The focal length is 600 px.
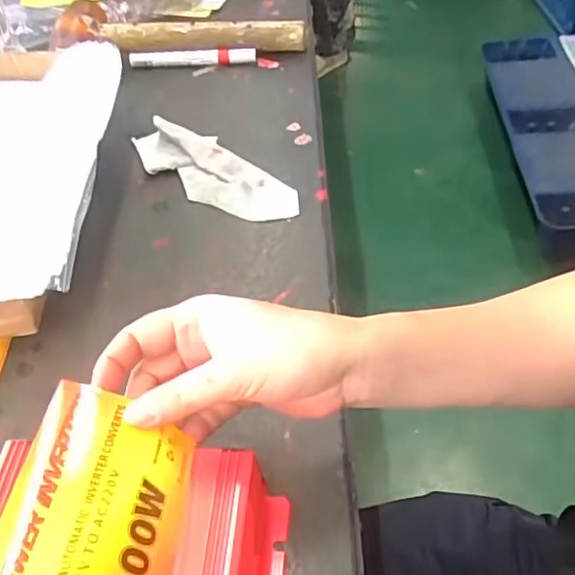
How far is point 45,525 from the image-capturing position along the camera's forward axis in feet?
0.792

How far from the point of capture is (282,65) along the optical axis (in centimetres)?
66.7

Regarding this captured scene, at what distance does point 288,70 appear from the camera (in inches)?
26.06

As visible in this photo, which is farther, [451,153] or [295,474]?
[451,153]

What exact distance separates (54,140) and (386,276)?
3.109 feet

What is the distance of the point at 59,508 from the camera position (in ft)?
0.812

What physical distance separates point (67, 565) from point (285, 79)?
1.768 ft

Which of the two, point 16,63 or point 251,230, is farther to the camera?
point 16,63

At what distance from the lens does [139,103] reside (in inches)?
25.68

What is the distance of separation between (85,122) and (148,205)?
0.104m

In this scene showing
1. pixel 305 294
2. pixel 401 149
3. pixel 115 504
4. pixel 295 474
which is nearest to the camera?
pixel 115 504

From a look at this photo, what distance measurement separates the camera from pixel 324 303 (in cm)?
46.8

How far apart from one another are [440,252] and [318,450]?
1.089m

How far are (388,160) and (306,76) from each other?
3.409 feet

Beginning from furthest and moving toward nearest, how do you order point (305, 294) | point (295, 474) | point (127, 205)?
1. point (127, 205)
2. point (305, 294)
3. point (295, 474)

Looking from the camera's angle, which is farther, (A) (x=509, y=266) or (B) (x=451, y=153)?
(B) (x=451, y=153)

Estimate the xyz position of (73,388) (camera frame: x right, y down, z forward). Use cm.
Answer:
(-10.2, 4.8, 28.3)

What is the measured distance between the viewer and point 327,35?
1.835m

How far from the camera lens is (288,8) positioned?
76.4 cm

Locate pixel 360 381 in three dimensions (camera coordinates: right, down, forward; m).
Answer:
(0.038, 0.049, 0.312)

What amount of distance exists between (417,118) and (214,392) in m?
1.618

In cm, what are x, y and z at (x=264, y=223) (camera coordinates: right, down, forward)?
(-2.0, -5.4, 51.7)

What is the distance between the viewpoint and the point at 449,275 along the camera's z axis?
139.0 centimetres
